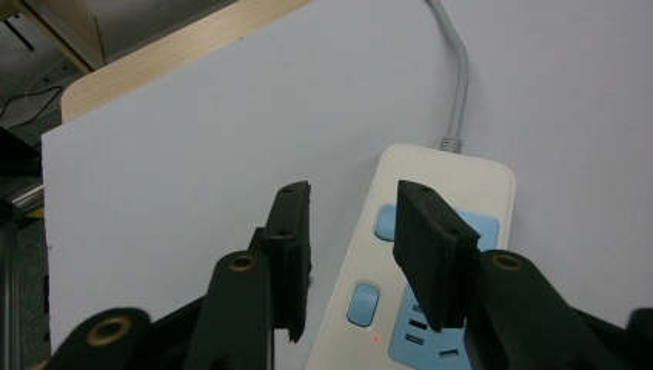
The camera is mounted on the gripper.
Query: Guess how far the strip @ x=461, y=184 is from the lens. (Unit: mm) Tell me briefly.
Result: Somewhere near 173 millimeters.
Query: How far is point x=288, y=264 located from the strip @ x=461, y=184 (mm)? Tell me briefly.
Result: Best guess: 128 millimeters.
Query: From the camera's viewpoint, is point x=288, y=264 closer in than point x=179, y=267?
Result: Yes.
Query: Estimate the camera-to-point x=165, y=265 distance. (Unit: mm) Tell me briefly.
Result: Depth: 214 millimeters.
